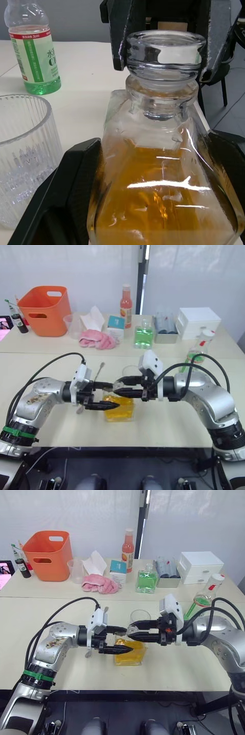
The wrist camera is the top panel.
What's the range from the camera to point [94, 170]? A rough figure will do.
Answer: 8 centimetres.
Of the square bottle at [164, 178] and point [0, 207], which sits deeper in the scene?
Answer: Point [0, 207].
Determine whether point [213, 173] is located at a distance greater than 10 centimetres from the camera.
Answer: Nope.
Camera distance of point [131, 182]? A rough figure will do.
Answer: 8 centimetres.
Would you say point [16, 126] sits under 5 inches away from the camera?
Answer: Nope.
